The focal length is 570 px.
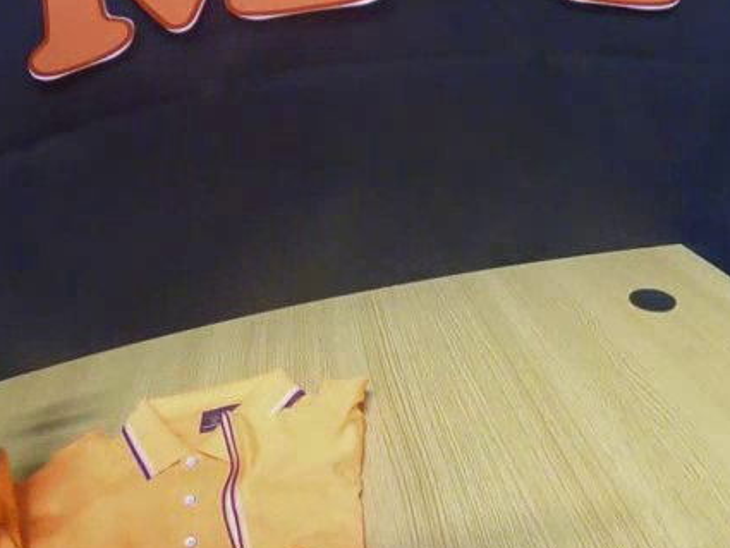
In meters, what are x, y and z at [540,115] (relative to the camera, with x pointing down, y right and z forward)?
(-0.199, 0.174, 0.545)

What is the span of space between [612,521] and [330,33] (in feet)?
1.69

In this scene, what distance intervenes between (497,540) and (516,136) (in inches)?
17.77

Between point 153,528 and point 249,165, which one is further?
point 249,165

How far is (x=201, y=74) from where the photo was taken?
49.1cm

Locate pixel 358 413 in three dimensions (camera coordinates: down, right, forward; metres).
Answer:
(0.122, -0.006, 0.418)

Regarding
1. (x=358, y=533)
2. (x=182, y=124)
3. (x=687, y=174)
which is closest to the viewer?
(x=358, y=533)

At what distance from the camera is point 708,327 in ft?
1.54

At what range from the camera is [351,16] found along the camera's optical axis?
18.60 inches

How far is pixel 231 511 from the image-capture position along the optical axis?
1.099ft

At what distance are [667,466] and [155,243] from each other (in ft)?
1.82

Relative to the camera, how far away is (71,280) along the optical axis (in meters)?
0.59

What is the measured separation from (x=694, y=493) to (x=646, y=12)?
528mm

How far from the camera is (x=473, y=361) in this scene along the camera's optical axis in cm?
48.5

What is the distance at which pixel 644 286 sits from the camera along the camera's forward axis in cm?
57.0

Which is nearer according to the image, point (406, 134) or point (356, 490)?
point (356, 490)

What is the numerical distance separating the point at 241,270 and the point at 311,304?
0.10 m

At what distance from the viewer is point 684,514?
0.896 feet

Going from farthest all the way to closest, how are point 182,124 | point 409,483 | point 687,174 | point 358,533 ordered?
point 687,174, point 182,124, point 409,483, point 358,533

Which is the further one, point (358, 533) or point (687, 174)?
point (687, 174)

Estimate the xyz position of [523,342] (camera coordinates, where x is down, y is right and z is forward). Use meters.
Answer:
(0.070, 0.148, 0.499)

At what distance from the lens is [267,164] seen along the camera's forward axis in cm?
55.6

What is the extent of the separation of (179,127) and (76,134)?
11.3 cm
